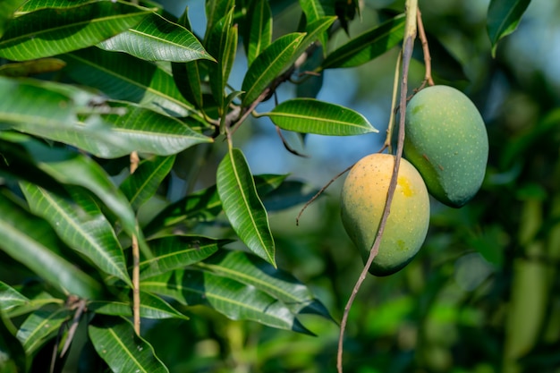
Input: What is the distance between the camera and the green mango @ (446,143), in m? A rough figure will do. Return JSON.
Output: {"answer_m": 0.86}
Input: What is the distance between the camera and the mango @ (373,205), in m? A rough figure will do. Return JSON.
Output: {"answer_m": 0.83}
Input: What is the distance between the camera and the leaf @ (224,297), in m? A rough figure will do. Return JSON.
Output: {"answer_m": 0.97}
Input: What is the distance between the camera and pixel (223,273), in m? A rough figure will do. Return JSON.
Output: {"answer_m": 0.99}
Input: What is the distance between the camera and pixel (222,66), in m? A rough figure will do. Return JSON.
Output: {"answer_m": 0.90}
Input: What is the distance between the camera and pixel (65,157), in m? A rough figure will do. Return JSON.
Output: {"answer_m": 0.68}
